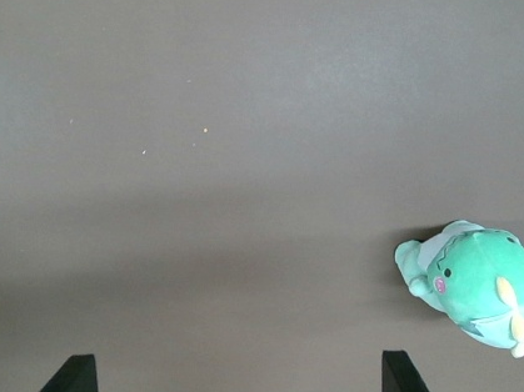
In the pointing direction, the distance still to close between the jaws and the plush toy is 27.1 cm.
